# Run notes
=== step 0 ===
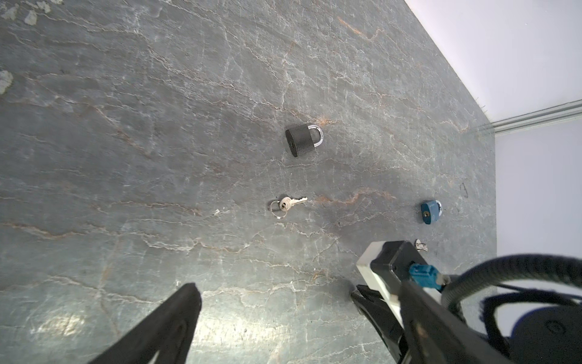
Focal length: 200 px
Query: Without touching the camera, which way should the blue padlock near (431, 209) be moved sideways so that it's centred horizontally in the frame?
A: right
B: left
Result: B
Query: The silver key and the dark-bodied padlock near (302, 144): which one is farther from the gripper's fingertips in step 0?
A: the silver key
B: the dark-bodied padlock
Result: B
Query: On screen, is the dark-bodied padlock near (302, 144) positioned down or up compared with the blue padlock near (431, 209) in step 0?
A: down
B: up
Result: B
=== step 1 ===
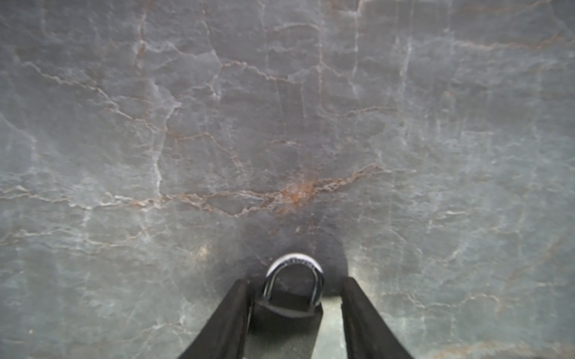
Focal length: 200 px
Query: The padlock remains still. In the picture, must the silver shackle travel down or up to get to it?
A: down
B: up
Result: A
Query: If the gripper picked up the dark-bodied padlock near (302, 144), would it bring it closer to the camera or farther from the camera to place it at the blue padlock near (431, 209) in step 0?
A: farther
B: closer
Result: A
